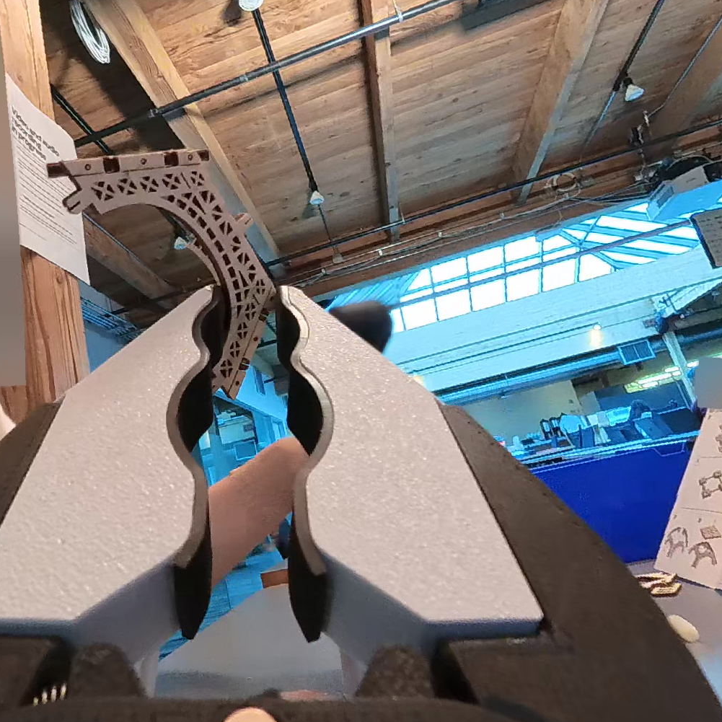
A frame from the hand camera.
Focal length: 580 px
1. What distance is pixel (x=71, y=358) from the camera at? Round it. Spell it out.
one hundred fifteen centimetres
2. What distance is pixel (x=712, y=122) from the camera at? Round it. Spell it out.
five hundred thirty-four centimetres
3. What distance is pixel (x=368, y=615) from the camera at? Round it. Spell it out.
seven centimetres
4. What distance is pixel (x=115, y=61) from the camera at? Round it. Spell it out.
two hundred ninety-nine centimetres
5. What distance is pixel (x=60, y=667) from the camera at? Round it. Spell it out.
six centimetres
